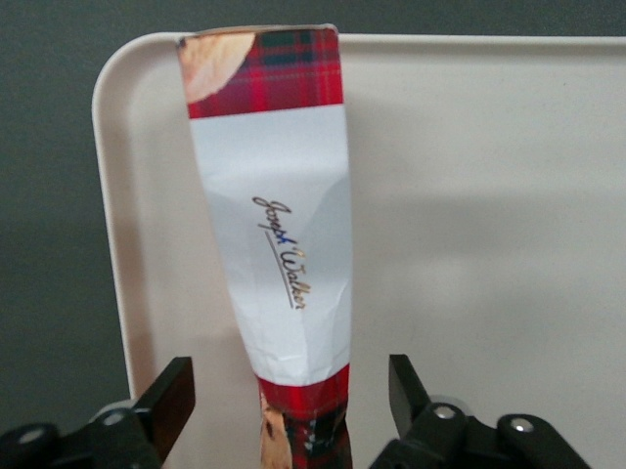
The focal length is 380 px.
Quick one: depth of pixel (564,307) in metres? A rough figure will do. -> 0.20 meters
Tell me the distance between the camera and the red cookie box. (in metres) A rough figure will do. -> 0.10 meters
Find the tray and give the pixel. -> (490,243)
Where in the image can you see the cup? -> not in frame
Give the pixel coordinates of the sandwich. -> sandwich not visible
